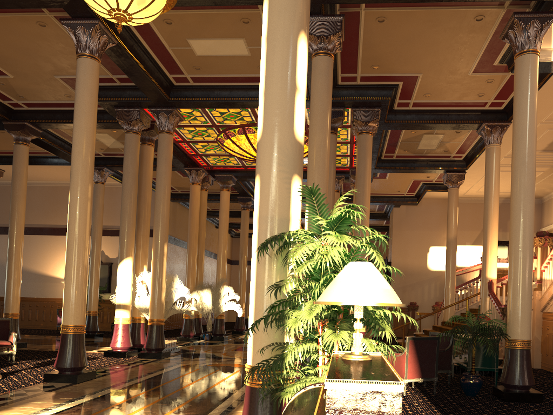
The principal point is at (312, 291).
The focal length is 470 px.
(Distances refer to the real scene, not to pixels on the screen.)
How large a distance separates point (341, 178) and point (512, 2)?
30.3ft

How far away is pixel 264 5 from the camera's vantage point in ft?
11.3

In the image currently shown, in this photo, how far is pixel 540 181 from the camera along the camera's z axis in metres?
17.9

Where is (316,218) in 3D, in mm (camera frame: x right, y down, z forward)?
(14, -463, 2993)

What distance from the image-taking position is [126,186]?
11175 mm

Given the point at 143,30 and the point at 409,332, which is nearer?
the point at 143,30

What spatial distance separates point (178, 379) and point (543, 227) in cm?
1795

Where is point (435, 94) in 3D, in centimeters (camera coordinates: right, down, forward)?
(270, -446, 1067)

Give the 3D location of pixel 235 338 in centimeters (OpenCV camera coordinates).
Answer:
(-294, 179, 1778)

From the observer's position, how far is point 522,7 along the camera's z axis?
7472 mm

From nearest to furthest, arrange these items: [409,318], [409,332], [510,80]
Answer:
1. [409,318]
2. [510,80]
3. [409,332]

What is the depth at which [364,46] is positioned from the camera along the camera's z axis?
877 centimetres

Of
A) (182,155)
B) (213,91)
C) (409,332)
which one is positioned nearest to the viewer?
(213,91)

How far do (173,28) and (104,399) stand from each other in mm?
6451

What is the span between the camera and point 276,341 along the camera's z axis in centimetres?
329

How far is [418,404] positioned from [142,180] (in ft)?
30.0

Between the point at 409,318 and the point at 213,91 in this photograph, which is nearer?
the point at 409,318

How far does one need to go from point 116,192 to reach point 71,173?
43.2ft

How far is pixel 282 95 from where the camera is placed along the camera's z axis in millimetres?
3331

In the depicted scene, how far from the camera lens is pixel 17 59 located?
9593 millimetres

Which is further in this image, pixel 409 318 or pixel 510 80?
pixel 510 80

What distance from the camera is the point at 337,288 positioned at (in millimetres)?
2046

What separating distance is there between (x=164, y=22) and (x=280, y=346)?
743 centimetres
